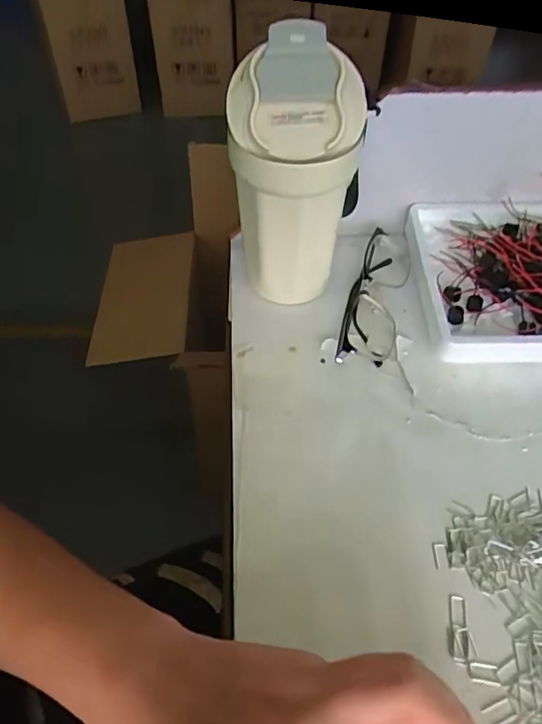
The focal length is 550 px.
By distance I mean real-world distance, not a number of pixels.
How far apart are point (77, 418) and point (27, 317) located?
1.035ft

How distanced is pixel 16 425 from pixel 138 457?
347 millimetres

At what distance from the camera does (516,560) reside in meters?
0.319

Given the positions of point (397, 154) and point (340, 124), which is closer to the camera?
point (340, 124)

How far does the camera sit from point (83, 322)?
1.357 meters

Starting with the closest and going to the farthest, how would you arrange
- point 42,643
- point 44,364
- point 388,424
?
point 42,643, point 388,424, point 44,364

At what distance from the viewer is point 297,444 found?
37.6cm

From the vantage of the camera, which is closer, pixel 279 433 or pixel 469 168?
pixel 279 433

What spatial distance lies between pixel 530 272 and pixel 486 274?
32 millimetres

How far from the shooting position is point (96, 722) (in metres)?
0.248

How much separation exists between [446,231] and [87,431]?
1287 millimetres

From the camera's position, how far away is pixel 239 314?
0.443 metres

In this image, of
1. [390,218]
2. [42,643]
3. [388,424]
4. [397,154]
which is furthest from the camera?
[390,218]

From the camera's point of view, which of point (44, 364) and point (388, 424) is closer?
point (388, 424)

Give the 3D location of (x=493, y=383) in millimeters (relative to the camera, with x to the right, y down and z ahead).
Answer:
(159, 16, 394)

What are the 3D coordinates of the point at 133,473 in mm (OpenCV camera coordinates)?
(-402, 327, 1618)

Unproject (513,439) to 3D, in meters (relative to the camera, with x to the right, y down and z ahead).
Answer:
(0.163, 0.052, 0.372)

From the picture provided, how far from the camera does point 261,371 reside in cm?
41.0

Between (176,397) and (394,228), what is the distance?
107.5 cm

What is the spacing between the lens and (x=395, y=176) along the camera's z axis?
45.9 centimetres

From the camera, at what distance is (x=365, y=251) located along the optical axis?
1.552ft

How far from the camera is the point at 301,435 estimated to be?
0.379 meters

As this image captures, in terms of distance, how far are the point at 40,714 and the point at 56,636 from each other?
193 mm
